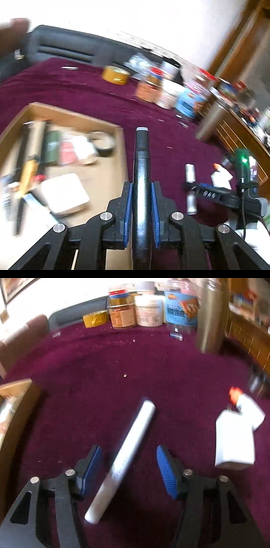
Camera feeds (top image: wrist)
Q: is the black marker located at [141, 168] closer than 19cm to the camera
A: yes
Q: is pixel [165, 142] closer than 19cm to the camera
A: no
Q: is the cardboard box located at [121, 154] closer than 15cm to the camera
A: no
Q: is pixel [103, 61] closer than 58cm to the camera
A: no
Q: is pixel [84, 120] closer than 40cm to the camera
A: yes
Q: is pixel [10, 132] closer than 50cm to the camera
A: yes
